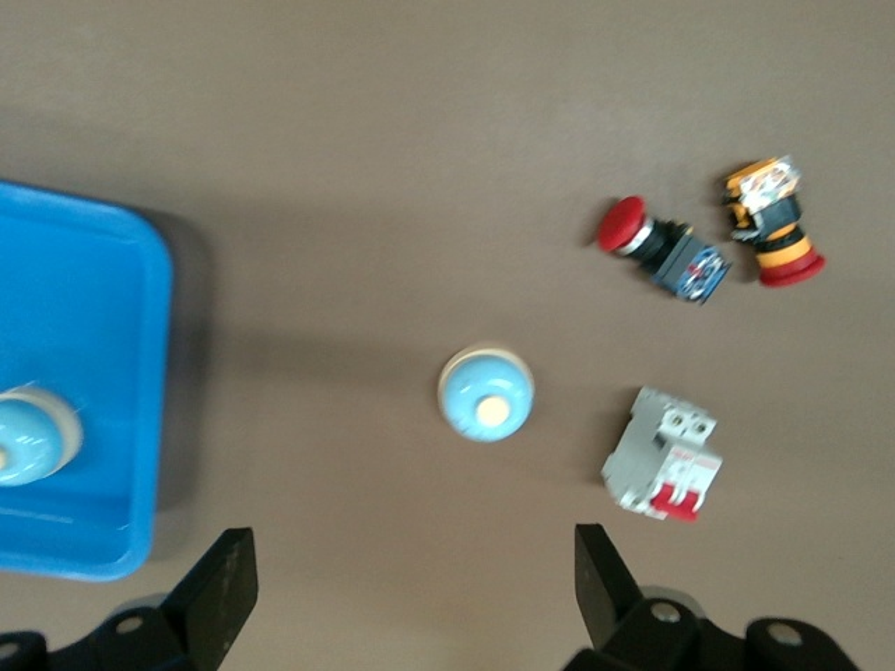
Operator question: is the white circuit breaker to the gripper's left in this view? No.
what depth is the white circuit breaker at
I need it in centimeters. 33.6
